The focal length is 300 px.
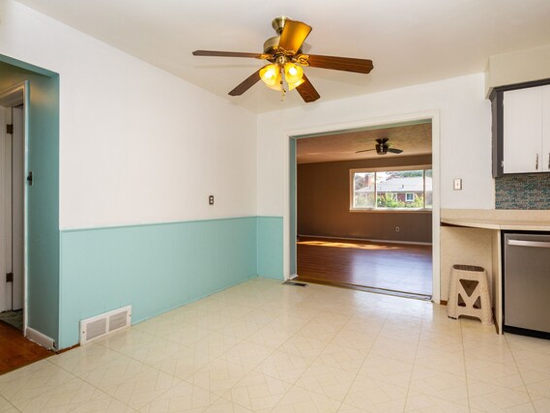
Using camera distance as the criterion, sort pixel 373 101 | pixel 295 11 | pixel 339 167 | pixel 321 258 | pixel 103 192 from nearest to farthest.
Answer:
pixel 295 11, pixel 103 192, pixel 373 101, pixel 321 258, pixel 339 167

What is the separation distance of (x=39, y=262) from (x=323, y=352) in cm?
225

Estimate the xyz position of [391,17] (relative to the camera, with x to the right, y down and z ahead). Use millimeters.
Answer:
(831, -1338, 2149)

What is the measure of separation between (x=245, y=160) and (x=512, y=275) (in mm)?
3154

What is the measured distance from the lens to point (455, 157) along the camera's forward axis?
3.16 m

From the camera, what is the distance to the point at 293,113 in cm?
415

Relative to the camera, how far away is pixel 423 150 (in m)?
7.30

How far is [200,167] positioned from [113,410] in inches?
93.9

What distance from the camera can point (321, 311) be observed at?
118 inches

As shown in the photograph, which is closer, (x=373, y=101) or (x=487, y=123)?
(x=487, y=123)

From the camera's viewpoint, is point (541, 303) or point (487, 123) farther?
point (487, 123)

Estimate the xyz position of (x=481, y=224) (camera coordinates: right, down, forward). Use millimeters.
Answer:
(1652, 145, 2407)

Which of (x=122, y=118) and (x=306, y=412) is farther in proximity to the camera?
(x=122, y=118)

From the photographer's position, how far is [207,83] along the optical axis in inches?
131

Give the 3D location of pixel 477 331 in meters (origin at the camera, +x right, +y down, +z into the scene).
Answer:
(1.69, 1.04, 2.53)

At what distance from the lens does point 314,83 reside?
3.30 meters

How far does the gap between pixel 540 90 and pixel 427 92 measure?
3.22ft

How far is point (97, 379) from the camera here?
188 centimetres

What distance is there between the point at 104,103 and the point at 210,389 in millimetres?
2266

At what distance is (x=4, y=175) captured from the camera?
2979 mm

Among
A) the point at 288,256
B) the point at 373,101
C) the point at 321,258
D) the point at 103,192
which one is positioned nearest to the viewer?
the point at 103,192

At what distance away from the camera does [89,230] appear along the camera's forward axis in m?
2.37

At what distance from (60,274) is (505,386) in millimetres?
2983
